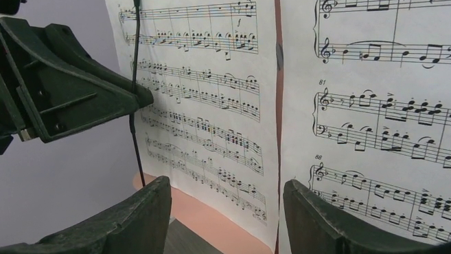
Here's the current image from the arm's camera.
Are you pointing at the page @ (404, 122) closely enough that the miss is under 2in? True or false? false
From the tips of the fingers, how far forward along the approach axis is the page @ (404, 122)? 0.012m
